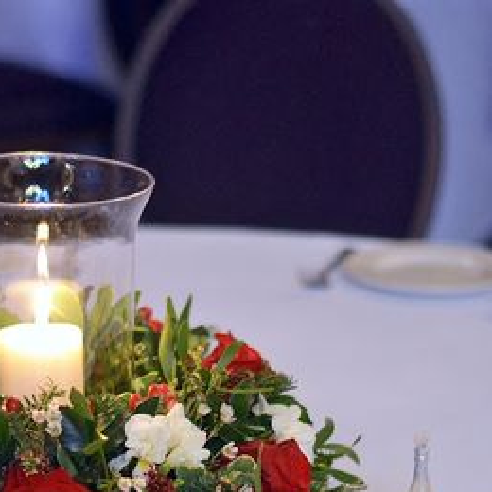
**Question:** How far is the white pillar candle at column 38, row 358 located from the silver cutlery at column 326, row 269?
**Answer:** 0.76 metres

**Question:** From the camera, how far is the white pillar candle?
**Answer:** 1.97 metres

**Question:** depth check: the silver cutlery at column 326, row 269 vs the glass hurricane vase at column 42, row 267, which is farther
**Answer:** The silver cutlery

